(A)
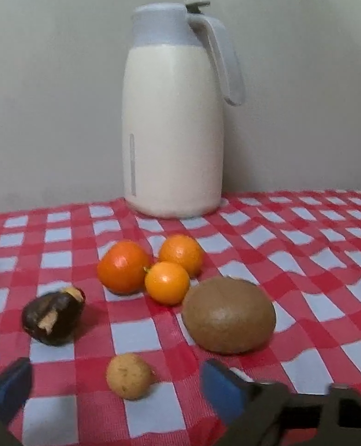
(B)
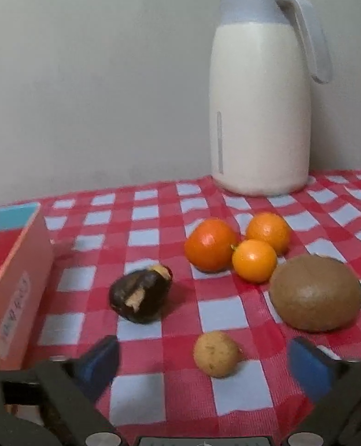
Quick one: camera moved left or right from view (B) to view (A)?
Right.
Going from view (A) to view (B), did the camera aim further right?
No.
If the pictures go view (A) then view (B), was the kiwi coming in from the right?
No.
